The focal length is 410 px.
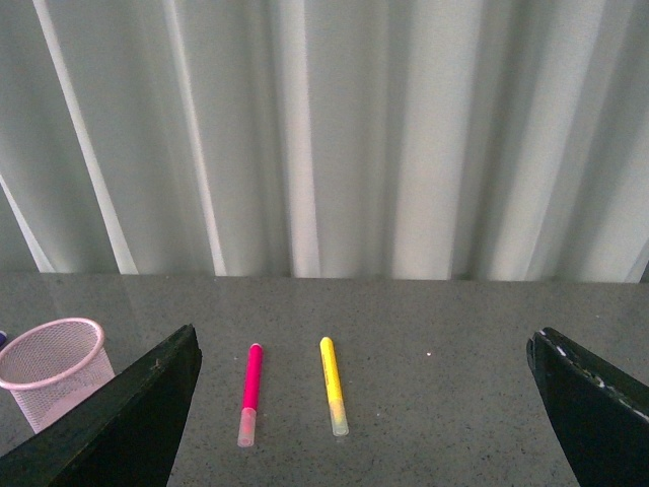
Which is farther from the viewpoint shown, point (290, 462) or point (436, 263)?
point (436, 263)

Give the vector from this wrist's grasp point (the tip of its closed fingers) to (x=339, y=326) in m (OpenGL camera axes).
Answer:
(0.011, -0.083, -0.451)

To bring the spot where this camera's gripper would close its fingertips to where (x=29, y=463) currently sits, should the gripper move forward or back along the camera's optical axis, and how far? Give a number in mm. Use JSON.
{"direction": "back", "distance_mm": 42}

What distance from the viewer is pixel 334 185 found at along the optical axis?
23.30 inches

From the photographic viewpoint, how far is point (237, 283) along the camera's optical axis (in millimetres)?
649

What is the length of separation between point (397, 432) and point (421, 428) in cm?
2.6

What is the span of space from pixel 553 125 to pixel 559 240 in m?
0.212

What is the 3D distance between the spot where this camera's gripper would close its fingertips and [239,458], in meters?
0.345

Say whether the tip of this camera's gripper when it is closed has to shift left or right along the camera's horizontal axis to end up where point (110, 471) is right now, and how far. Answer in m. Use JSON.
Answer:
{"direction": "left", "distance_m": 0.044}

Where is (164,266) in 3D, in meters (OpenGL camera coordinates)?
(-0.278, -0.031, -0.699)

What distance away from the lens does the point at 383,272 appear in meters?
0.690

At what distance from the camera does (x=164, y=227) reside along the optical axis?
668 mm

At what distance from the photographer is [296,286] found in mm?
639

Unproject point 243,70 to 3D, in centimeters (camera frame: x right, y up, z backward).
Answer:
(-10.8, 23.8, -53.7)

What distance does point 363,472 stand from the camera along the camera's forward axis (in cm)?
36.8

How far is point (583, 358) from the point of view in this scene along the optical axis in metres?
0.082

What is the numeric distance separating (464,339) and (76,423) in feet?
1.697

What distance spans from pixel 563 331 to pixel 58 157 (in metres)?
0.767

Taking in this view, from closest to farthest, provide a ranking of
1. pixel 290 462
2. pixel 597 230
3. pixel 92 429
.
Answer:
pixel 92 429 < pixel 290 462 < pixel 597 230

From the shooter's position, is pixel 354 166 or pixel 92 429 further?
pixel 354 166

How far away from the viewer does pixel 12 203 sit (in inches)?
23.51

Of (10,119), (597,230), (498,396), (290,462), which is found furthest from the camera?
(597,230)

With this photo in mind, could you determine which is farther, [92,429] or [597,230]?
[597,230]

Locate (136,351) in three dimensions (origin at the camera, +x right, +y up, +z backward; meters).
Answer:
(-0.243, -0.133, -0.518)

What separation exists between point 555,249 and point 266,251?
18.65 inches

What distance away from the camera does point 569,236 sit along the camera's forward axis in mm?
647

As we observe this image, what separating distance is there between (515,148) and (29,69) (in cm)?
66.7
